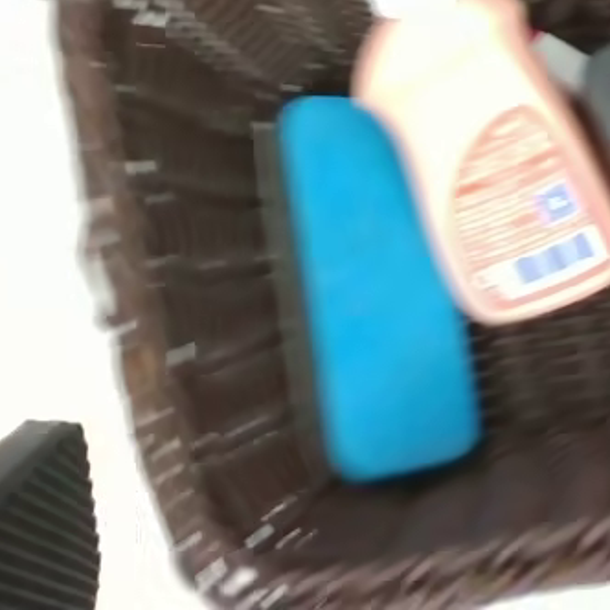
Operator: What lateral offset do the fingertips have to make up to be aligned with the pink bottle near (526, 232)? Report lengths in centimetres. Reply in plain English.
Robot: The horizontal offset in the image from the tool tip to the pink bottle is 2.0 centimeters right.
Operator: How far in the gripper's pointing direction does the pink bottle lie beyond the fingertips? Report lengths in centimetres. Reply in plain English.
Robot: Only counting the approach direction, the pink bottle is forward of the fingertip plane by 16.1 centimeters.
